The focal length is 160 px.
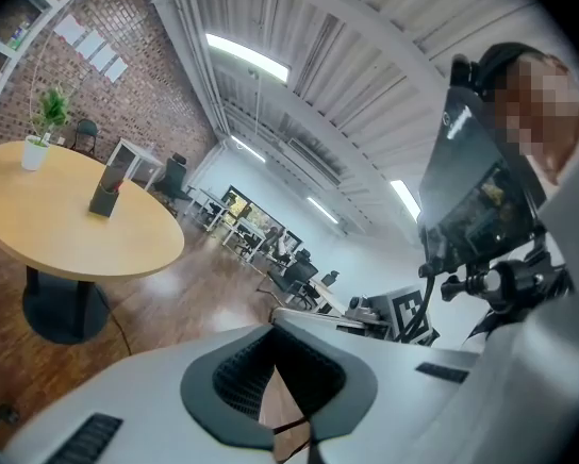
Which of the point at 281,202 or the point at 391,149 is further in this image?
the point at 281,202

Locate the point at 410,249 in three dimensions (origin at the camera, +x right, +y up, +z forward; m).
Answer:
(2.618, -0.336, 3.075)

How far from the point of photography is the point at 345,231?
4898mm

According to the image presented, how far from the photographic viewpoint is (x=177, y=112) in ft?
7.851

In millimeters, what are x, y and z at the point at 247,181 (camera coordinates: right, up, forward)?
(-1208, 1500, 4517)

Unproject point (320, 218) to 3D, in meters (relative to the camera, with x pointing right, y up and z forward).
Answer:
(0.944, 0.404, 4.815)

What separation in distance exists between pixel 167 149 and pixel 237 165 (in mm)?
2018

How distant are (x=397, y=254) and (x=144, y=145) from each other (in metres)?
5.669

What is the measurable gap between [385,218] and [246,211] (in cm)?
366.7

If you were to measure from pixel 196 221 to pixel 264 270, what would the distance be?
7.036 feet

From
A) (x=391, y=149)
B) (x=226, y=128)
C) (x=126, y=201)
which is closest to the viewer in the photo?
(x=126, y=201)

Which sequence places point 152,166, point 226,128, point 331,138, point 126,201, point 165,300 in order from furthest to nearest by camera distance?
point 226,128, point 152,166, point 331,138, point 165,300, point 126,201

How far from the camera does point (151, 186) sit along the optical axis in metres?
2.770

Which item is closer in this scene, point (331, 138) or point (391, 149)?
point (391, 149)

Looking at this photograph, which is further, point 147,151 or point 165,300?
point 147,151

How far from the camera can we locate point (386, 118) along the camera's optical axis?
1605 millimetres

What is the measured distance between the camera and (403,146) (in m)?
1.773

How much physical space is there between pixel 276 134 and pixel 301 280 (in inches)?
123.31

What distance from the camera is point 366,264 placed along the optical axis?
12.407 ft

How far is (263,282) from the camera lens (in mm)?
3182

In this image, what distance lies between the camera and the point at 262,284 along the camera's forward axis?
3.040 meters

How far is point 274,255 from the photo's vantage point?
193.54 inches

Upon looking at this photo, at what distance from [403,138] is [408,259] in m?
2.414
